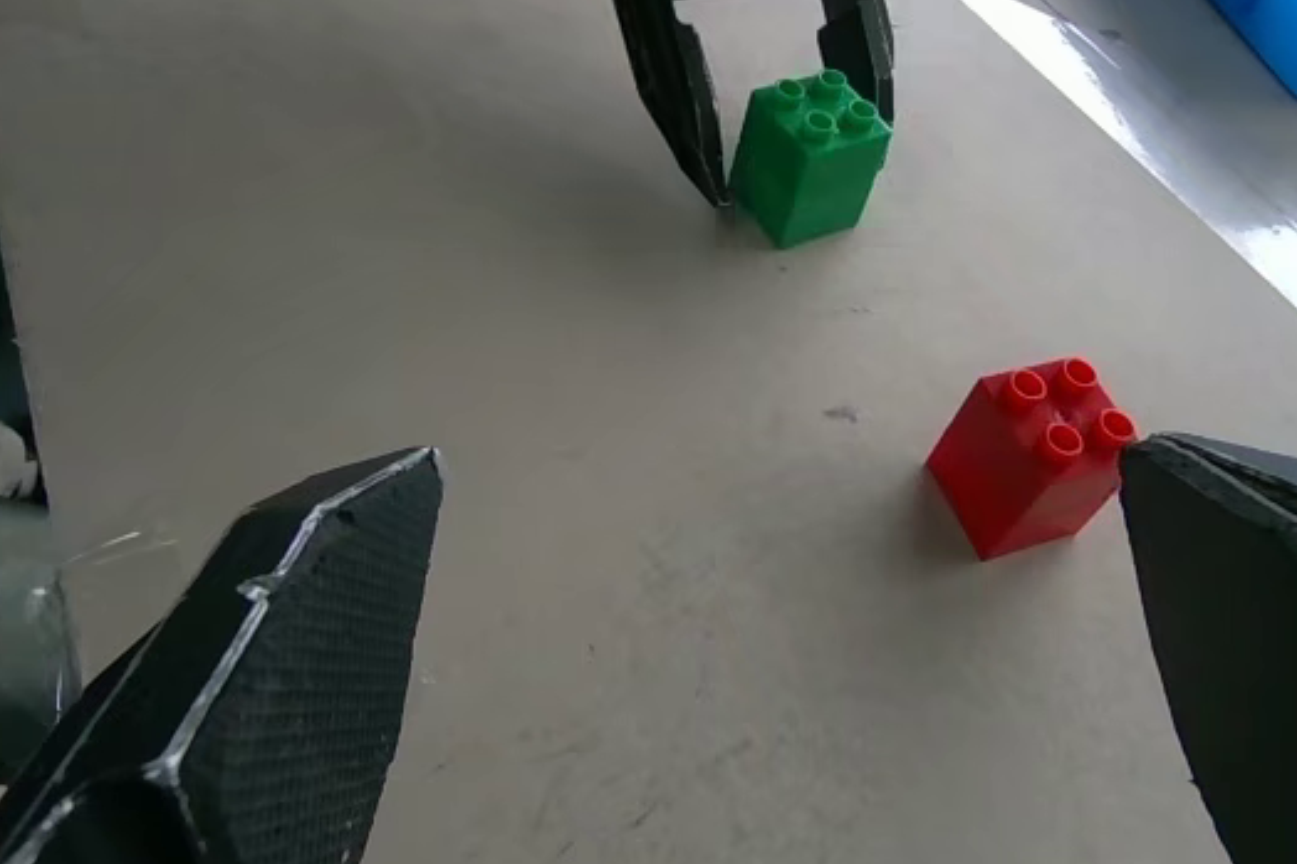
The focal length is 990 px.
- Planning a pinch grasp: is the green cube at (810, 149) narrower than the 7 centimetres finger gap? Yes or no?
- yes
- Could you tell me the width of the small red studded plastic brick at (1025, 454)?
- 4.4 centimetres
